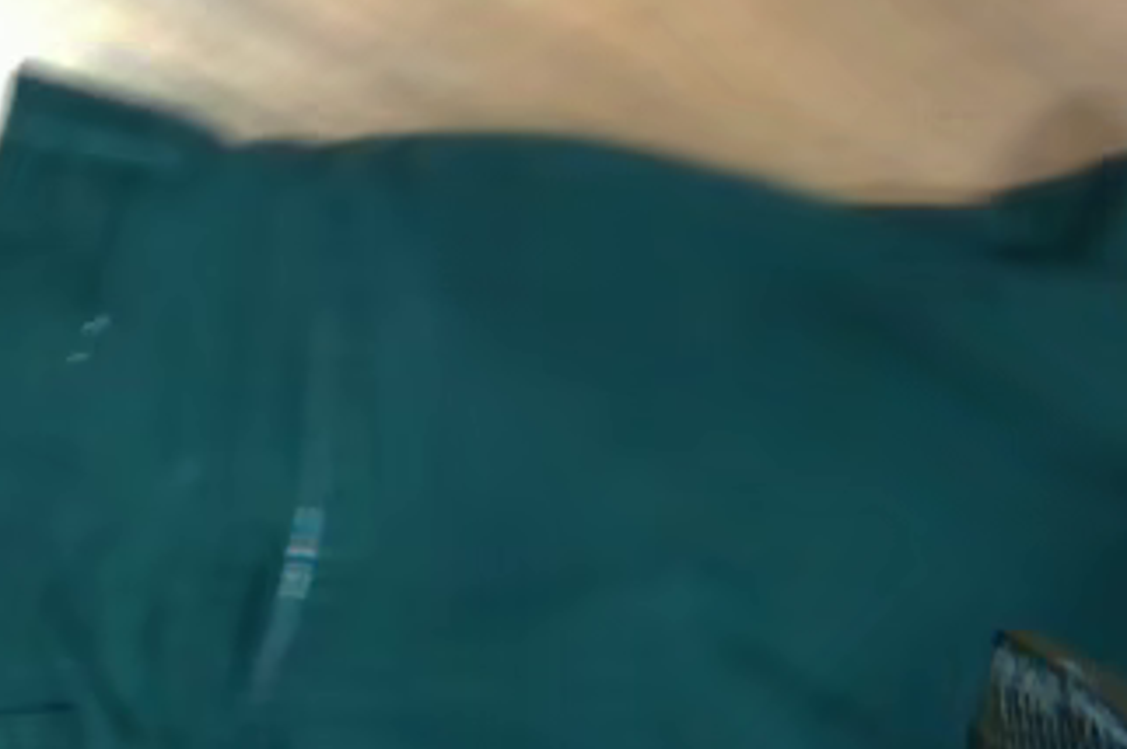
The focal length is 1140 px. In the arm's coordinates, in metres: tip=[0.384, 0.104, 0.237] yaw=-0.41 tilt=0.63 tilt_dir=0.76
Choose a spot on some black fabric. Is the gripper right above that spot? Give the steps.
Black fabric: pixel (505, 474)
Spot straight below the gripper: (198, 490)
Gap right in the picture ≈ 0.094 m
Gap up in the picture ≈ 0.004 m
Picture right, in the arm's axes = (cos(yaw), sin(yaw)) = (cos(-0.41), sin(-0.41)) = (0.917, -0.399)
Picture up, in the arm's axes = (-sin(yaw), cos(yaw)) = (0.399, 0.917)
Move = gap right * picture right + gap up * picture up = 0.094 * (0.917, -0.399) + 0.004 * (0.399, 0.917) = (0.088, -0.034) m
Target = tip + move = (0.384, 0.104) + (0.088, -0.034) = (0.472, 0.070) m
Length of the move = sqrt(0.088^2 + (-0.034)^2) = 0.094 m
Lined up (within 0.02 m)? 0.094 >= 0.02, so no
